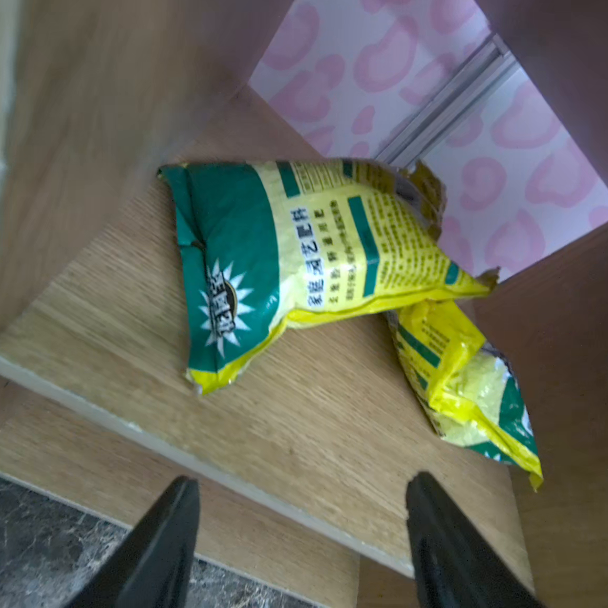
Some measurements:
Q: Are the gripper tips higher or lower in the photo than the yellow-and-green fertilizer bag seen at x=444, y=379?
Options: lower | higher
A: lower
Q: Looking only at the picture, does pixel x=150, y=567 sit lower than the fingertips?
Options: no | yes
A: yes
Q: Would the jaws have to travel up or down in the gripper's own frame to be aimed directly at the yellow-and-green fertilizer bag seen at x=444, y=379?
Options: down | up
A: down
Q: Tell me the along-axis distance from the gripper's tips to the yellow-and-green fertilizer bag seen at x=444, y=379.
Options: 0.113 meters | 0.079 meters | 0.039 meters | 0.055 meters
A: 0.079 meters
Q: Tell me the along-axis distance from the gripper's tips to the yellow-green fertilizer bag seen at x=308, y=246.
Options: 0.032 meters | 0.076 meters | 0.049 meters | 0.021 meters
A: 0.076 meters
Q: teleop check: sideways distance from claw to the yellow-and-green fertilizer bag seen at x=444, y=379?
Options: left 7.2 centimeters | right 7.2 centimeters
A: right 7.2 centimeters
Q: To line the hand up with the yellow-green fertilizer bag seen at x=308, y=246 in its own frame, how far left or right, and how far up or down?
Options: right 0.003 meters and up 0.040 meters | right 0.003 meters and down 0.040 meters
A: right 0.003 meters and up 0.040 meters
